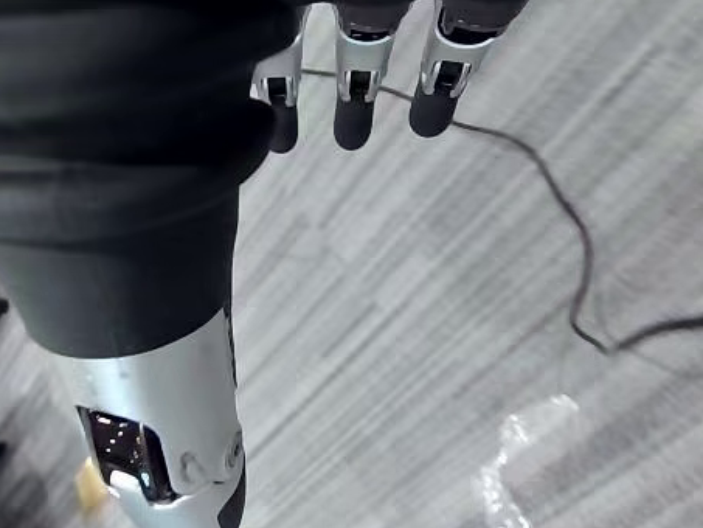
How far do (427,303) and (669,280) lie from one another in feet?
0.986

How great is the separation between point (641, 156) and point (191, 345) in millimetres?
696

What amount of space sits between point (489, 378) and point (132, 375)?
67.6 centimetres

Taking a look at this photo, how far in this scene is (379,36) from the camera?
144mm

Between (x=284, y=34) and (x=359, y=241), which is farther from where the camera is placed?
(x=359, y=241)

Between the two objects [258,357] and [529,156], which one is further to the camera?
[258,357]

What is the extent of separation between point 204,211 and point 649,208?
0.679 m

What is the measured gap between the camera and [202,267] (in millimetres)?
71

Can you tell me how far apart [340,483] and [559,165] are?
1.959 feet

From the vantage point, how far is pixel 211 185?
5.9cm

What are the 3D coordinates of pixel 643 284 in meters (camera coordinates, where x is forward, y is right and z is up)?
(0.615, 0.342, -0.024)

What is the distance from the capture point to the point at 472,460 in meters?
0.688

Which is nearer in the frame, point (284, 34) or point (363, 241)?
point (284, 34)

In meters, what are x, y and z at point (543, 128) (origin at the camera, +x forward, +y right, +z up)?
(0.711, 0.270, 0.195)

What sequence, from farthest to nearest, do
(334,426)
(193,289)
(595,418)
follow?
(334,426) → (595,418) → (193,289)

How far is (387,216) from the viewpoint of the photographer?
0.839 metres

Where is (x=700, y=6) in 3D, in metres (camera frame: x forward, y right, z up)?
(0.628, 0.425, 0.317)

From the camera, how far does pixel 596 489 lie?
1.992 ft

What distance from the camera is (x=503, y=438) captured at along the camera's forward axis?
67.2 centimetres

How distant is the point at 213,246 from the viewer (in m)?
0.071

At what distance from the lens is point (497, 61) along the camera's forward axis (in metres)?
0.772

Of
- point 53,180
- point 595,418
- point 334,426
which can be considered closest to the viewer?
point 53,180

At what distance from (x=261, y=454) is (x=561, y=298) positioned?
0.604 m
